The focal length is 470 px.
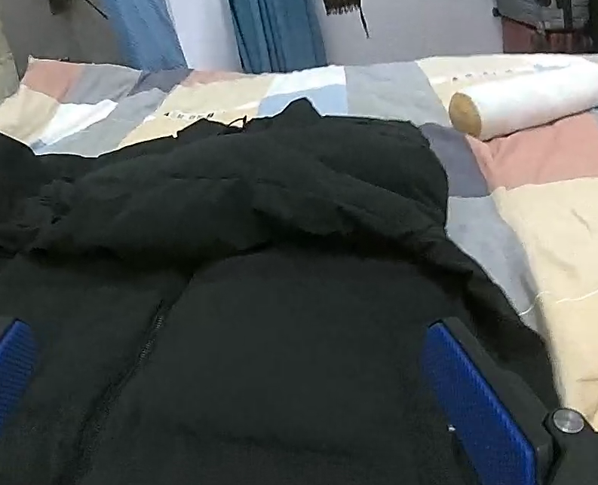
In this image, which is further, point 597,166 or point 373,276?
point 597,166

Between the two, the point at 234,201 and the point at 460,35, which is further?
the point at 460,35

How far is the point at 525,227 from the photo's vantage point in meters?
0.429

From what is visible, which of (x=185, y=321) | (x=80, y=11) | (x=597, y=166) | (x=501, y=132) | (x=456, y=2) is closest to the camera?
(x=185, y=321)

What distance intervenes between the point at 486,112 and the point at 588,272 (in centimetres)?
28.1

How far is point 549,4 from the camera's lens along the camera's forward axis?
1494 mm

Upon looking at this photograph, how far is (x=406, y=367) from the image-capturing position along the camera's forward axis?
0.287 metres

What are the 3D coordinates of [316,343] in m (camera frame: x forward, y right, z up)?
(0.305, 0.013, -0.067)

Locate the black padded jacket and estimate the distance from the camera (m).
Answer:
[233, 263], 0.385 m

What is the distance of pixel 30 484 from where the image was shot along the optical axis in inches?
8.27

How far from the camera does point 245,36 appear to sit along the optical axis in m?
2.154

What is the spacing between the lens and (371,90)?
811 millimetres

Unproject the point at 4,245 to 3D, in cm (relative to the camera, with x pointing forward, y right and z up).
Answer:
(43.3, -31.7, -1.1)

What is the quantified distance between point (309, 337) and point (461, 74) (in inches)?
28.35

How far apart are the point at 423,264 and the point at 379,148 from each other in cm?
11.5

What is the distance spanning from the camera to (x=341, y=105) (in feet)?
2.541

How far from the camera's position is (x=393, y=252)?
36.8cm

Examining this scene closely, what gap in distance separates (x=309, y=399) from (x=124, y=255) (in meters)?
0.224
